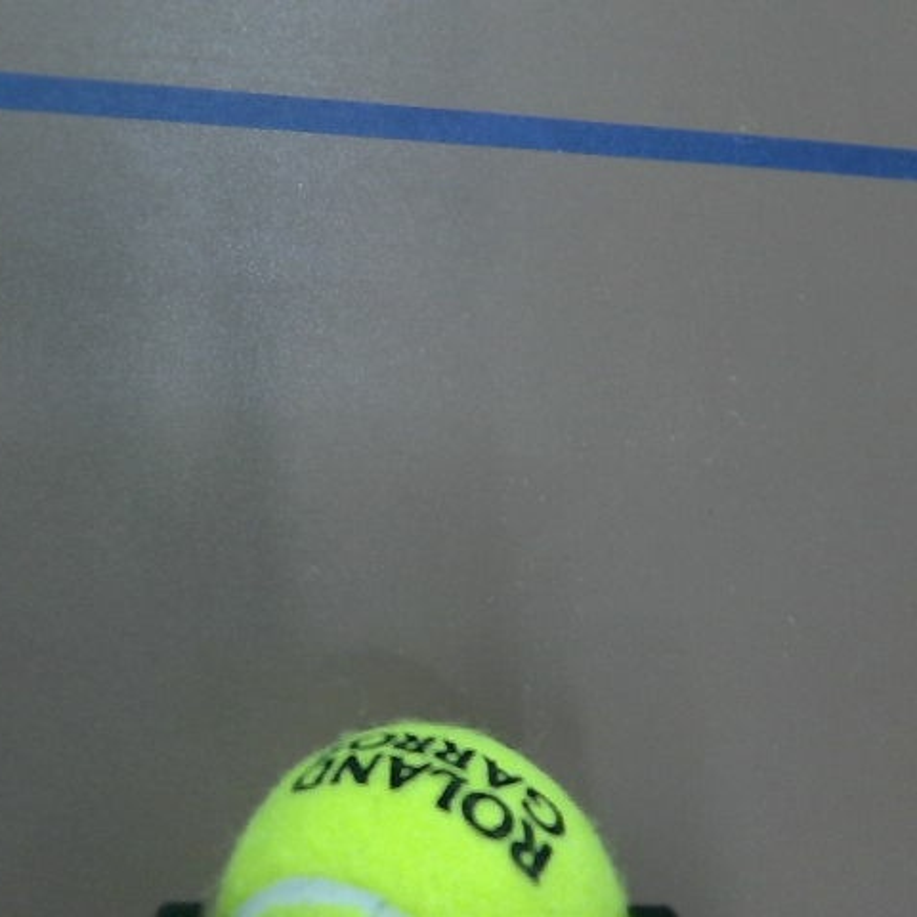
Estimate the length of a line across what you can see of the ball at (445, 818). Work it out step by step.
Physical size ≈ 5.4 cm
Edge pixels: (253, 818), (587, 818)
Apparent size = 587 - 253 = 334 px
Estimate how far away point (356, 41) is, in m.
0.23
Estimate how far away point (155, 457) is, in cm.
19.6
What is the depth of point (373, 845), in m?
0.12
